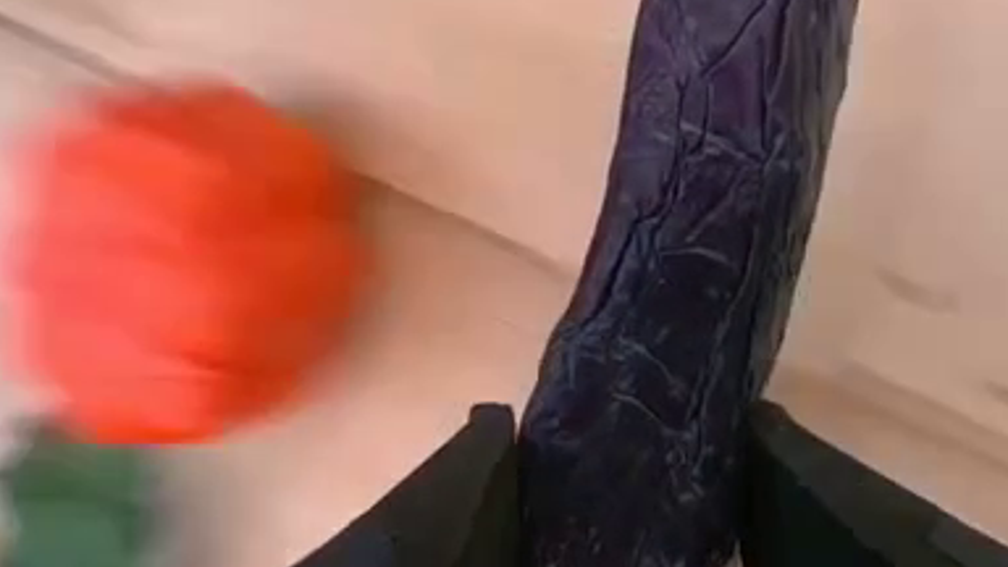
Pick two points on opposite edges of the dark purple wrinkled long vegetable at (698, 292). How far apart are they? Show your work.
Physical span ≈ 2.3 cm
Edges: (582, 267), (785, 312)
Span in the image = √((785 - 582)² + (312 - 267)²) = 208 px
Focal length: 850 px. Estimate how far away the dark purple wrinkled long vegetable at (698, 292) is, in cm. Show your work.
Distance from the camera = focal length × physical span / span in the image = 850 × 2.3 / 208 = 9.4 cm
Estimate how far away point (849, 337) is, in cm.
15.3
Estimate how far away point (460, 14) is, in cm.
18.4
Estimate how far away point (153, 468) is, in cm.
25.2
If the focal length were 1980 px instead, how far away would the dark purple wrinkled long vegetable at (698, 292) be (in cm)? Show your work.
Distance from the camera = focal length × physical span / span in the image = 1980 × 2.3 / 208 = 21.9 cm
